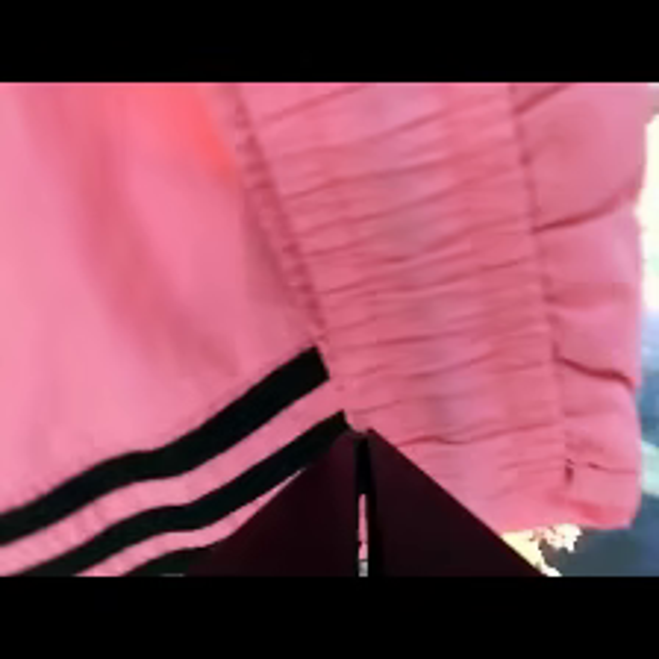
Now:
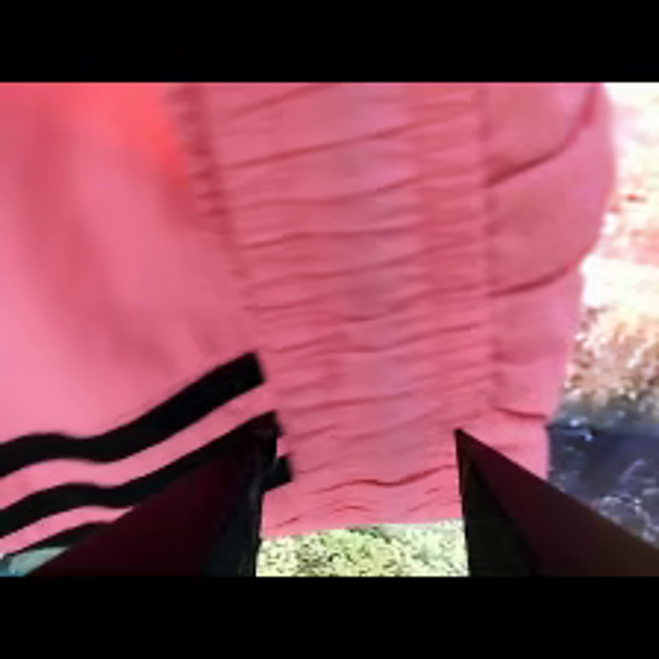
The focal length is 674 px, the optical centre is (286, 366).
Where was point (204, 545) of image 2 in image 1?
on the gripper
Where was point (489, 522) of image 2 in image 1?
on the gripper
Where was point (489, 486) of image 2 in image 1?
on the gripper
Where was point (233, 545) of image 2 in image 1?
on the gripper
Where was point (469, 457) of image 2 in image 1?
on the gripper
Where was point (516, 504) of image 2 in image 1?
on the gripper
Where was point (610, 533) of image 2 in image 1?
on the gripper
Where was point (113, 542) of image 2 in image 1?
on the gripper
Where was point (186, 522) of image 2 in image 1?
on the gripper
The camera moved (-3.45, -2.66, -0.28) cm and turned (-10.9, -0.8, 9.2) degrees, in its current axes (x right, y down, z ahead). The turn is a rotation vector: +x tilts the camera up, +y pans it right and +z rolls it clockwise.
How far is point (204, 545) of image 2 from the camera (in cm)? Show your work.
In image 1: it moves with the camera, so can't triangulate
Depth ≈ 11.4 cm
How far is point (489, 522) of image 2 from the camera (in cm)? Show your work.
In image 1: it moves with the camera, so can't triangulate
Depth ≈ 13.7 cm
